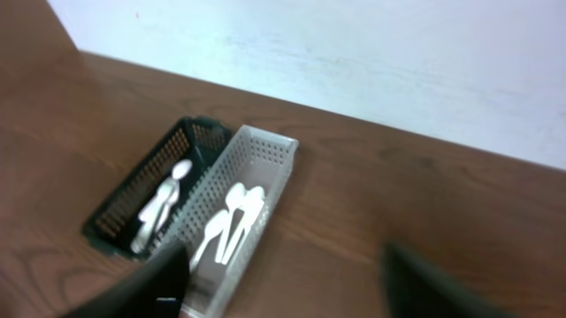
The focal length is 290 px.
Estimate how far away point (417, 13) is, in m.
0.492
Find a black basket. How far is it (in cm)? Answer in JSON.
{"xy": [195, 140], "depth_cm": 63.4}
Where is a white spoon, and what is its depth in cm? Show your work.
Location: (252, 206)
Endpoints: (224, 264), (260, 187)
Size in pixels = √((260 − 224)² + (264 − 187)²) = 85 px
Physical size ≈ 16.2 cm
Distance = focal length × physical size / size in pixels = 290 × 16.2 / 85 = 55.3 cm
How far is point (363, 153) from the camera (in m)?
0.649
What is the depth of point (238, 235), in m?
0.527
